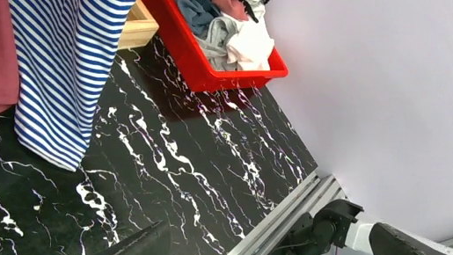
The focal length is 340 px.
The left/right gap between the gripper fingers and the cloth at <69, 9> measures 217 mm left.
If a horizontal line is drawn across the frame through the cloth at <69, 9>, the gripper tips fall below it.
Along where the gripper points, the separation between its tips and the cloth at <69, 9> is 281 mm.
